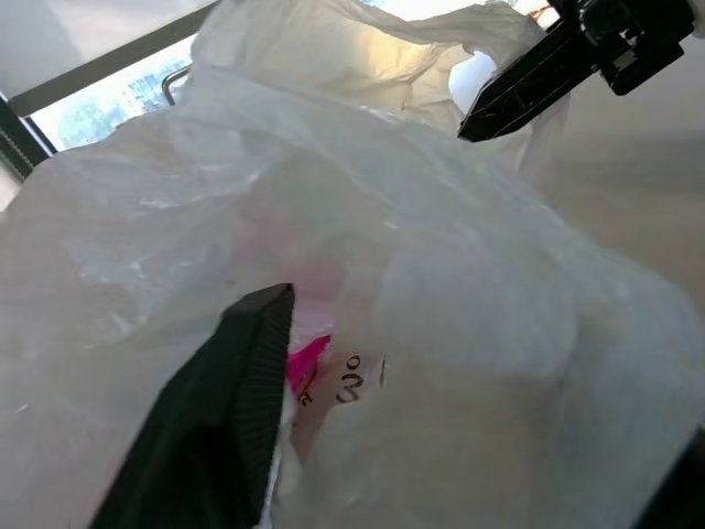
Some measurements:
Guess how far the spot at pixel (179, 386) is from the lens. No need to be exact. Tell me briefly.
Estimated at 72 mm.
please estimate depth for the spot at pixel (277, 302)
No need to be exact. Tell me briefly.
Roughly 86 mm from the viewpoint.
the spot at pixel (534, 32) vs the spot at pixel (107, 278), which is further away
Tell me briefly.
It would be the spot at pixel (534, 32).
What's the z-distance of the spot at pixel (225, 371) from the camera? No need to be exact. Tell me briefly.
Close to 69 mm.
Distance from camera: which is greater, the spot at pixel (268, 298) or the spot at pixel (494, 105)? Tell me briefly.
The farther one is the spot at pixel (494, 105).
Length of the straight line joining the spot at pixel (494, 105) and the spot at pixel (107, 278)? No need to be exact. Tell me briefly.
Best guess: 180 mm.
